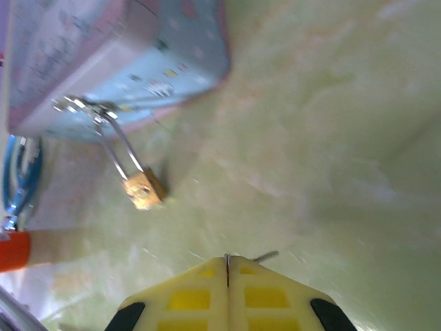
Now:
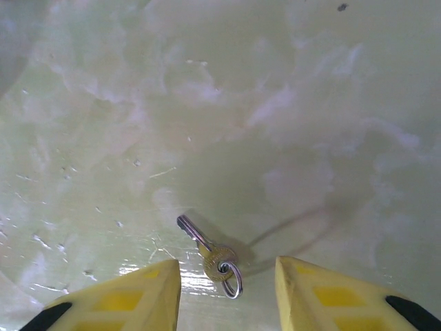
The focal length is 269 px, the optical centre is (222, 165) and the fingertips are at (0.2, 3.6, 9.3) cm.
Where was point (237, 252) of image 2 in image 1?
out of view
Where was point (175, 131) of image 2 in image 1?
[343, 231]
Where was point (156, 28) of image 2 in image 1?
[317, 127]
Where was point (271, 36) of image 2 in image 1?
out of view
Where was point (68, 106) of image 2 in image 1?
[233, 196]
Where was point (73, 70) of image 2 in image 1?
[237, 165]
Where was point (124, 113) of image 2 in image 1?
[286, 207]
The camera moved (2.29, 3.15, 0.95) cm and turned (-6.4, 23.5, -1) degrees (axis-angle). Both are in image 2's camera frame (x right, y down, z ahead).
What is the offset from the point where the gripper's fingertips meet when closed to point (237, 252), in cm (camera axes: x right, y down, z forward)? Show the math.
Same point in image 1: out of view, so can't triangulate
Estimated depth ≈ 11.6 cm
Right of the camera = (x - centre x) × depth / focal length = (237 - 222) × 11.6 / 269 = 0.6 cm
Down from the camera = (y - centre y) × depth / focal length = (252 - 165) × 11.6 / 269 = 3.8 cm
From the fingertips = (right, down, depth) - fingertips = (0.6, 3.8, 11.6) - (0.2, 3.6, 9.3) = (0.4, 0.2, 2.3) cm
Is that point where the fingertips would close? no
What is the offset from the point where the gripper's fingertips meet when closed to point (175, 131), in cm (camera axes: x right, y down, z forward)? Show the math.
Same point in image 1: (343, 231)
Lens distortion: small
Without the rotation = (343, 231) rotated by (6.4, -23.5, 1) degrees = (223, 196)
Shift in y = 196 - 131 = 65 px
Pixels from centre = 196 - 165 = 31 px
Depth = (focal length × move down - pixels from centre × move ahead) / shift = (269 × 3.15 - 31 × 0.95) / 65 = (847.35 - 29.45) / 65 = 817.9 / 65 = 12.6 cm
Right of the camera = (x - centre x) × depth / focal length = (175 - 222) × 12.6 / 269 = -2.2 cm
Down from the camera = (y - centre y) × depth / focal length = (131 - 165) × 12.6 / 269 = -1.6 cm
From the fingertips = (right, down, depth) - fingertips = (-2.2, -1.6, 12.6) - (0.2, 3.6, 9.3) = (-2.4, -5.2, 3.3) cm
Is that point where the fingertips would close? no
